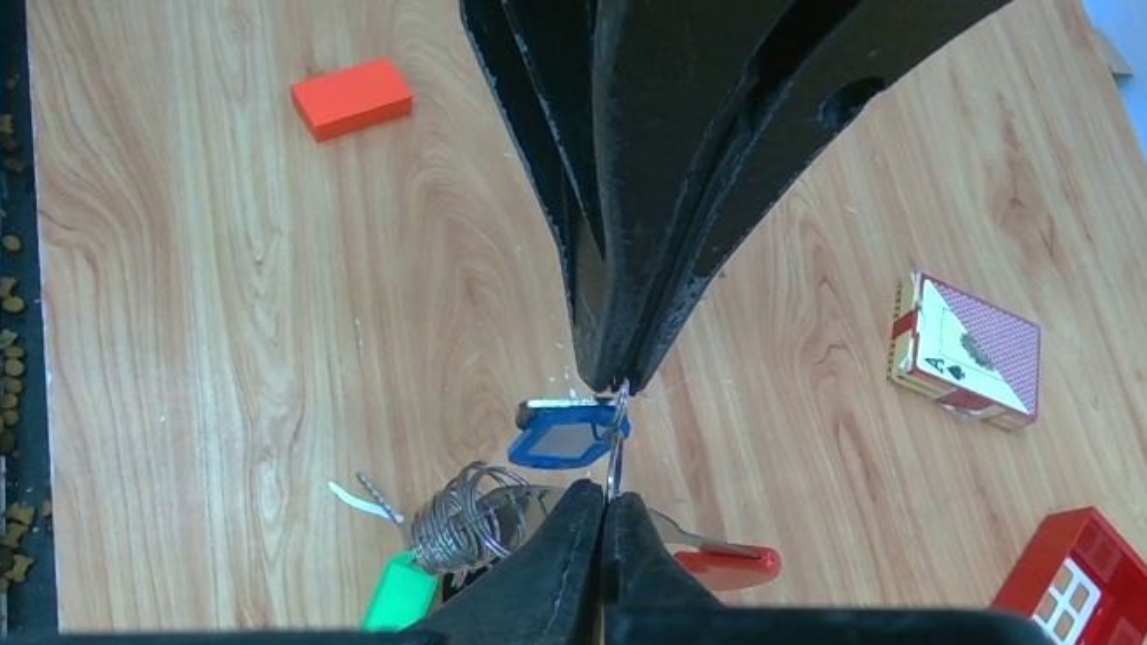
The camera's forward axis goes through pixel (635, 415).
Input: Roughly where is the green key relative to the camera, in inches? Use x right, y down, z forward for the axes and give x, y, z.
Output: (-3.6, 2.8, 11.6)
